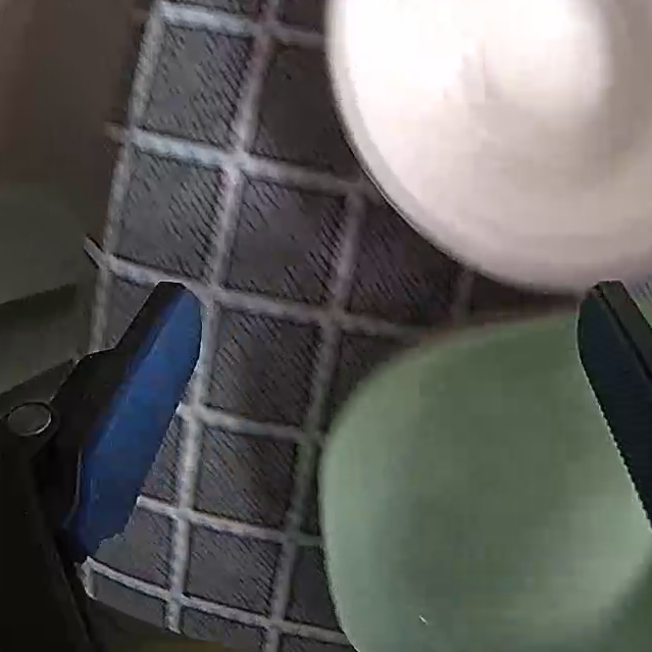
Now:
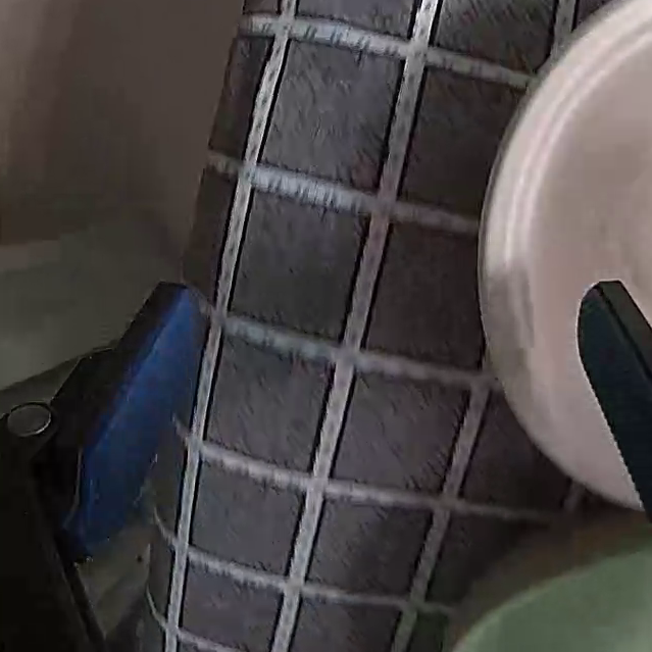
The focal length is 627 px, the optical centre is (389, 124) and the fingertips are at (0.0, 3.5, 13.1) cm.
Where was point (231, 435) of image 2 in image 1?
[137, 249]
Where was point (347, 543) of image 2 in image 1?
[242, 359]
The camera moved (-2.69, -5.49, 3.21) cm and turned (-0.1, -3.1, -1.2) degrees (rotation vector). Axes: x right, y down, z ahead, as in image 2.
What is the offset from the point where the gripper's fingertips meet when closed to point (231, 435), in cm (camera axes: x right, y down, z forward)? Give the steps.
Match in image 1: (137, 249)
Lens distortion: too large to triangulate
Depth: about 17.0 cm
Right of the camera: about -4.8 cm
Down from the camera: about 9.5 cm
From the fingertips = (right, down, depth) - fingertips = (-4.8, 9.5, 17.0) - (0.0, 3.5, 13.1) = (-4.8, 6.0, 3.9) cm
Between the fingers? no
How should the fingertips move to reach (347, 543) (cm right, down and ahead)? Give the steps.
Match in image 1: (242, 359)
Lens distortion: too large to triangulate
Depth: about 16.7 cm
Right of the camera: about -1.3 cm
Down from the camera: about 13.4 cm
From the fingertips = (right, down, depth) - fingertips = (-1.3, 13.4, 16.7) - (0.0, 3.5, 13.1) = (-1.3, 9.9, 3.6) cm
Between the fingers? no
